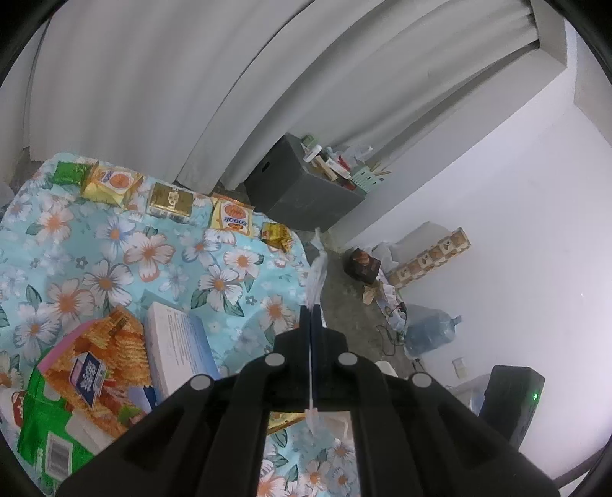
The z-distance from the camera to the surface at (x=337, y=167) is 46.8in.
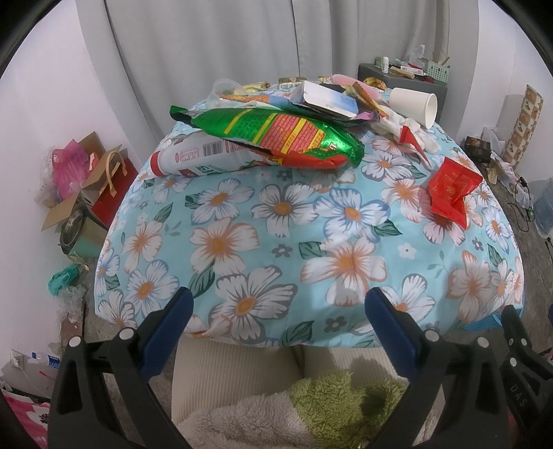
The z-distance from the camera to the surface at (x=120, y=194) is 31.9in.
